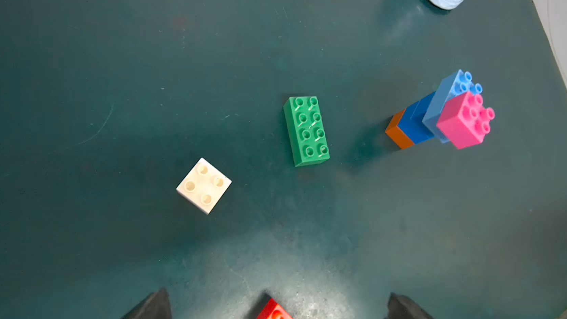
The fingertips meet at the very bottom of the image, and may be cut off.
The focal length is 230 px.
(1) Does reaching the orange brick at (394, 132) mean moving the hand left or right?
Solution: right
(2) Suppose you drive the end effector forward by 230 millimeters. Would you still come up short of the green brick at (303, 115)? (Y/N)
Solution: N
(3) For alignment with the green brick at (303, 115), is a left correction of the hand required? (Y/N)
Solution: N
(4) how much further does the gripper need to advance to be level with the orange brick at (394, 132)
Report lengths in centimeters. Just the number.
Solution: 20.0
